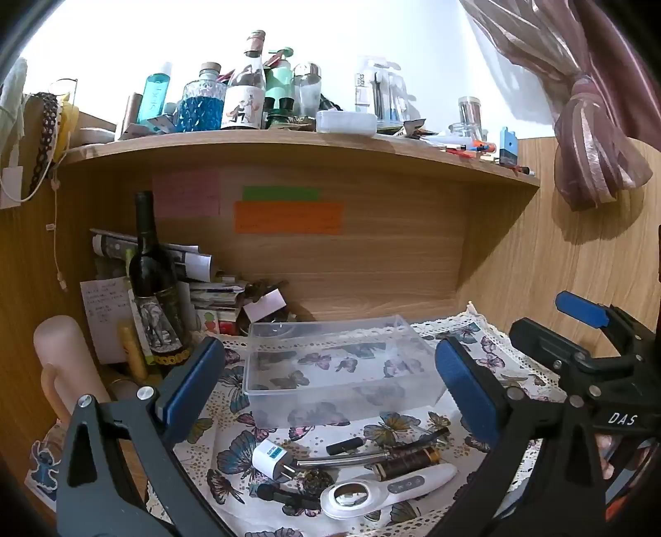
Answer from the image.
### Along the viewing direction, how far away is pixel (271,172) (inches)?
Roughly 17.3 in.

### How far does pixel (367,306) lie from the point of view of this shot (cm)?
56.0 cm, roughly.

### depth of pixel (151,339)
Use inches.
11.0 in, roughly.

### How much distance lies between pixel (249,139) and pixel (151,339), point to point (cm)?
Close to 29.1 cm.

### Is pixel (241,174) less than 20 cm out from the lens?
No.

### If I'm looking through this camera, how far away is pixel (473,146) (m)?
Around 0.323 m.

